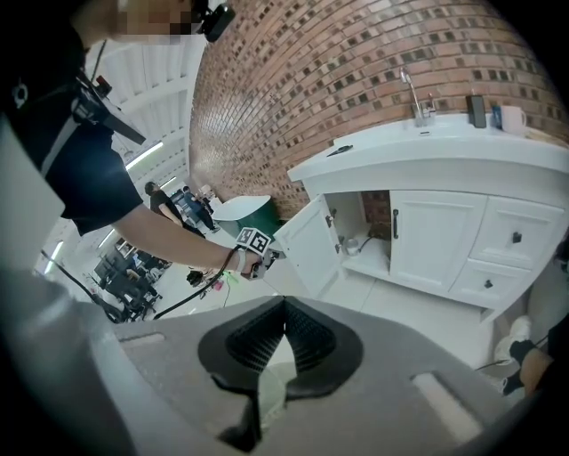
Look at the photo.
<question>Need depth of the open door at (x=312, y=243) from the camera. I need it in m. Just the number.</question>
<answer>0.60</answer>
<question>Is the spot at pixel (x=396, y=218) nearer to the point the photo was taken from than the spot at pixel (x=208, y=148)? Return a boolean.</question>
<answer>true</answer>
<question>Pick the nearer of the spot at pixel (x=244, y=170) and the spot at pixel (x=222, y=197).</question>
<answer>spot at pixel (x=244, y=170)</answer>
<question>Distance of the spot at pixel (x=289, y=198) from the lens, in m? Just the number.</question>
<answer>1.54</answer>
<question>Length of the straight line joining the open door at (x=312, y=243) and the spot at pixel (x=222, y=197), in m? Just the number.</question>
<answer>3.53</answer>
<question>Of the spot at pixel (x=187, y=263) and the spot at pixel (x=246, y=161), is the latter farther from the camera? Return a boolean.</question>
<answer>true</answer>
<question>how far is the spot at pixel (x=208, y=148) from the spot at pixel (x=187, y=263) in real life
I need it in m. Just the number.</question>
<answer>2.69</answer>
